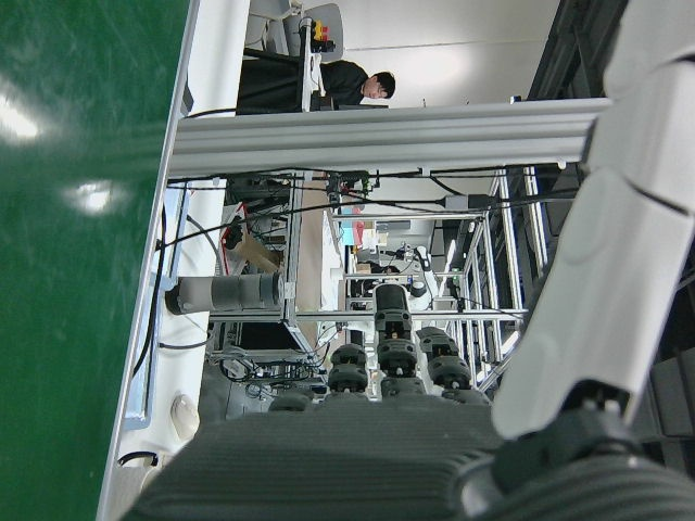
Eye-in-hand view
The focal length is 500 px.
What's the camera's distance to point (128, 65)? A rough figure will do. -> 32 cm
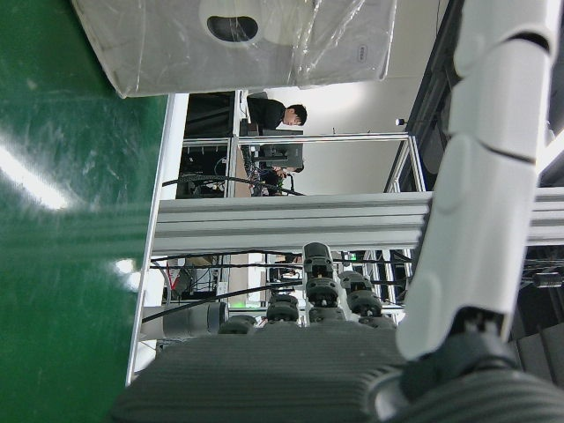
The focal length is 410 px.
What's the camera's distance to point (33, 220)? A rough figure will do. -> 16 cm
